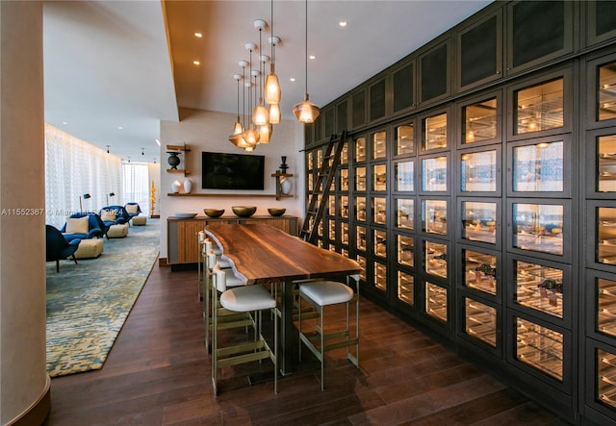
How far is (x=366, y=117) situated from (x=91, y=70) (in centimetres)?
339

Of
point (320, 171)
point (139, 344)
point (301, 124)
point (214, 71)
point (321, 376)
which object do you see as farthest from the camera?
point (301, 124)

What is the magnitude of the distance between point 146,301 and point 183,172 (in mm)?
2719

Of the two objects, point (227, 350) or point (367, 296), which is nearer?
point (227, 350)

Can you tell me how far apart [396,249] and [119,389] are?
9.52 ft

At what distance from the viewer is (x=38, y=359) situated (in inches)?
70.3

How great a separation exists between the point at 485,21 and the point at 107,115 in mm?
6304

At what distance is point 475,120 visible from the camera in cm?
268

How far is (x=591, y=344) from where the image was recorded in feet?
5.91

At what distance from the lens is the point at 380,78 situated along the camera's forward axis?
3.80 meters

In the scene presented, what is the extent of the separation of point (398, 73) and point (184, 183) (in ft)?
14.2

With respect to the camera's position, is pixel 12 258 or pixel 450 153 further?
pixel 450 153

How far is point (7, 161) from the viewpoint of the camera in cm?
161

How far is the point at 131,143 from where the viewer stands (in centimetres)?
926

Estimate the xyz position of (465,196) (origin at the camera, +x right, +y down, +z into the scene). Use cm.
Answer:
(139, -14, 264)

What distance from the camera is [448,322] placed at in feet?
9.20

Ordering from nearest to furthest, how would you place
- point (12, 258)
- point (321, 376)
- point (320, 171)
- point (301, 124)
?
point (12, 258), point (321, 376), point (320, 171), point (301, 124)

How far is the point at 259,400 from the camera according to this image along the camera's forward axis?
204 cm

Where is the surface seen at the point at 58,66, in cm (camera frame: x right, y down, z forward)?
(-285, -167, 341)

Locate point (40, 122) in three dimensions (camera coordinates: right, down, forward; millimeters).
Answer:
(-1657, -561, 1854)

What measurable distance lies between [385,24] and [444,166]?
146 centimetres

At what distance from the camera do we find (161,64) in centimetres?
330

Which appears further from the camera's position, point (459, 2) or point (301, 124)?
point (301, 124)
